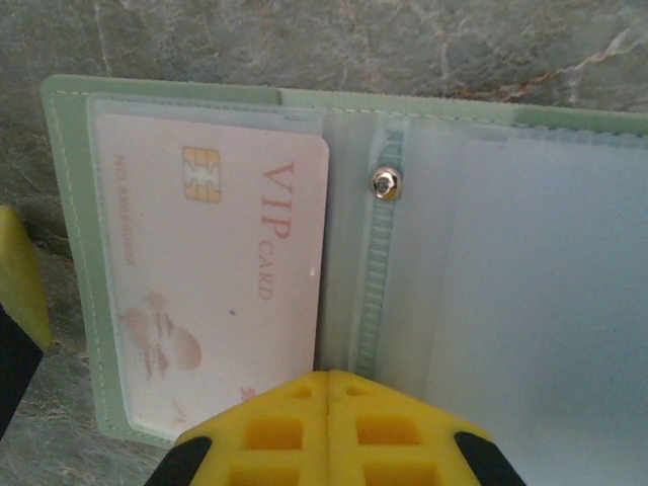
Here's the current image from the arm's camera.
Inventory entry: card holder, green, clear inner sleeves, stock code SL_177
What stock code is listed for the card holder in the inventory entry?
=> The stock code listed is SL_177.
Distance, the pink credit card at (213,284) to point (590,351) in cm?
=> ~8.3 cm
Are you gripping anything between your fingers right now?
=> No, nothing appears to be held in the gripper.
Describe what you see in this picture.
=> An open green holder with clear plastic sleeves and a pale pink card in one of them lies on a grey, marble-like surface, with yellow and black gripper parts at the edges of the view.
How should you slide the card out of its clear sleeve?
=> Gently, without bending it
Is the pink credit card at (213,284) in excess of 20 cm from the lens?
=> No
